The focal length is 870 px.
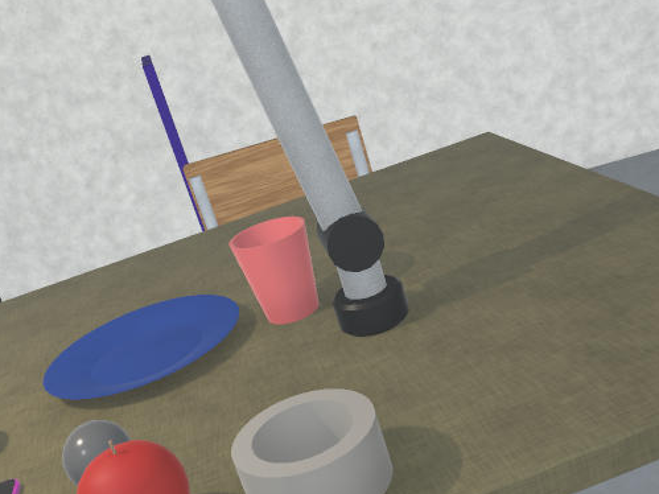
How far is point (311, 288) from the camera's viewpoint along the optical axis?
3.014ft

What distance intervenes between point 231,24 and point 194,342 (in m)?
0.355

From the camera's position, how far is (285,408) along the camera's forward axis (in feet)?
2.130

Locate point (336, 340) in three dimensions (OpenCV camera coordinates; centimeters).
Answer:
(0.6, 9.1, 84.7)

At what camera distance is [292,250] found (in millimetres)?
888

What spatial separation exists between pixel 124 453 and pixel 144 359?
1.083 ft

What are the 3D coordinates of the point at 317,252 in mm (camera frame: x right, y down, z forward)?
(-15, 7, 1097)

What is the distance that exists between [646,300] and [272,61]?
1.250ft

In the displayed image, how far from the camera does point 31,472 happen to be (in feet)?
2.547

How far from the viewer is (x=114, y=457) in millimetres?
602

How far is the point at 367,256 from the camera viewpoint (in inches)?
31.89

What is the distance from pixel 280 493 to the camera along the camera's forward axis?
572 mm

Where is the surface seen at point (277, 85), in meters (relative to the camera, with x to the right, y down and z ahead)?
(-0.045, -0.141, 0.759)

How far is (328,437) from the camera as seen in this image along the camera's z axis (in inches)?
25.92

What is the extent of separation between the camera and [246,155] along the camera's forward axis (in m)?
2.004
